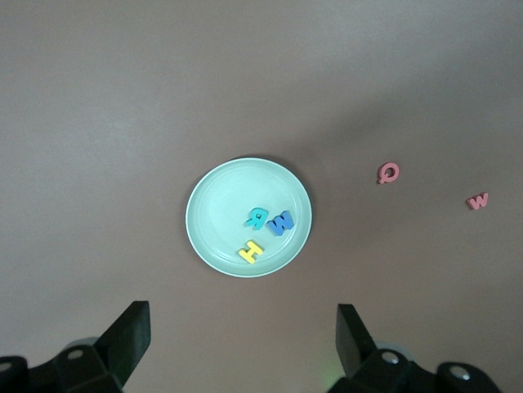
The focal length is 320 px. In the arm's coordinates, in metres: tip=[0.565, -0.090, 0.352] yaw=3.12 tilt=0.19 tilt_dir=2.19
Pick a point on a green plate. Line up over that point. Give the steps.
Green plate: pixel (242, 184)
Where the gripper would land: (232, 187)
Gap right in the image ~ 0.016 m
Gap up in the image ~ 0.004 m
Image right, in the arm's axes = (cos(yaw), sin(yaw)) = (cos(3.12), sin(3.12)) = (-1.000, 0.022)
Image up, in the arm's axes = (-sin(yaw), cos(yaw)) = (-0.022, -1.000)
Move = gap right * image right + gap up * image up = 0.016 * (-1.000, 0.022) + 0.004 * (-0.022, -1.000) = (-0.016, -0.004) m
Goal = tip + move = (0.565, -0.090) + (-0.016, -0.004) = (0.549, -0.094) m
Distance to move = sqrt((-0.016)**2 + (-0.004)**2) = 0.016 m
Lined up before the move (within 0.02 m)? 0.016 < 0.02, so yes
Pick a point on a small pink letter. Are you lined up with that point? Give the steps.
Small pink letter: pixel (386, 178)
Where the gripper would land: (232, 187)
Gap right in the image ~ 0.258 m
Gap up in the image ~ 0.007 m
Image right, in the arm's axes = (cos(yaw), sin(yaw)) = (cos(3.12), sin(3.12)) = (-1.000, 0.022)
Image up, in the arm's axes = (-sin(yaw), cos(yaw)) = (-0.022, -1.000)
Move = gap right * image right + gap up * image up = 0.258 * (-1.000, 0.022) + 0.007 * (-0.022, -1.000) = (-0.258, -0.001) m
Goal = tip + move = (0.565, -0.090) + (-0.258, -0.001) = (0.307, -0.091) m
Distance to move = sqrt((-0.258)**2 + (-0.001)**2) = 0.258 m
Lined up (within 0.02 m)? 0.258 >= 0.02, so no
